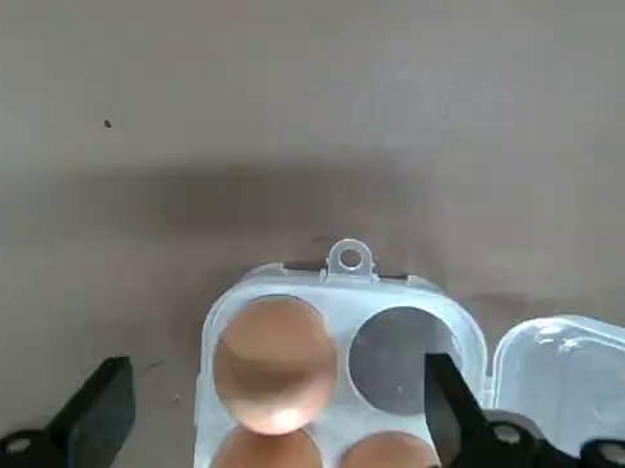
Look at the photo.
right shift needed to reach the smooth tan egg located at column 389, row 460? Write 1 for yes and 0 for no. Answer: 1
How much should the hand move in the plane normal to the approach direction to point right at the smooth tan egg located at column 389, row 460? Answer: right: 0.037 m; down: 0.046 m
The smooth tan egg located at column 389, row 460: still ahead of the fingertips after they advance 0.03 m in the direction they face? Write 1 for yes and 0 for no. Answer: 0
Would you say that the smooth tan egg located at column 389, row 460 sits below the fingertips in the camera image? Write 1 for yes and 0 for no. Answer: 1
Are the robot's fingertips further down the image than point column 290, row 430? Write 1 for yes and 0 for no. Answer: 0
